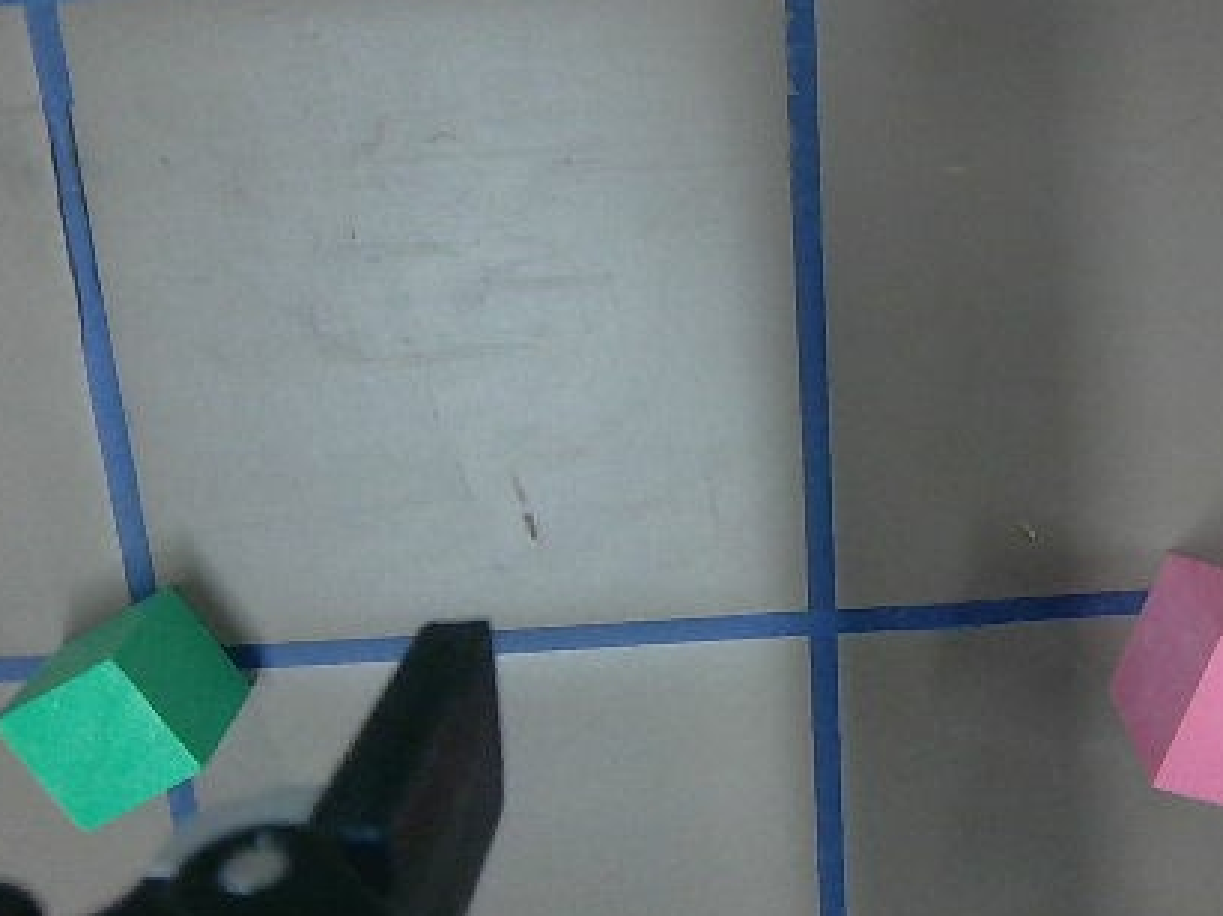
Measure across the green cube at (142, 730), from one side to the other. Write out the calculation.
Actual size ≈ 6.1 cm
Edges: (73, 643), (183, 781)
Size in pixels = √((183 − 73)² + (781 − 643)²) = 176 px
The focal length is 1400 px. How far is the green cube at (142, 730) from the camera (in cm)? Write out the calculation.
Distance from the camera = focal length × actual size ÷ size in pixels = 1400 × 6.1 ÷ 176 = 48.5 cm
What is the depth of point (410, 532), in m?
0.489
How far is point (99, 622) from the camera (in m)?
0.493
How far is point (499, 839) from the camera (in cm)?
52.5
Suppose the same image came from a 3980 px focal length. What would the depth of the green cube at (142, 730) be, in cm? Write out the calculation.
Distance from the camera = focal length × actual size ÷ size in pixels = 3980 × 6.1 ÷ 176 = 137.9 cm
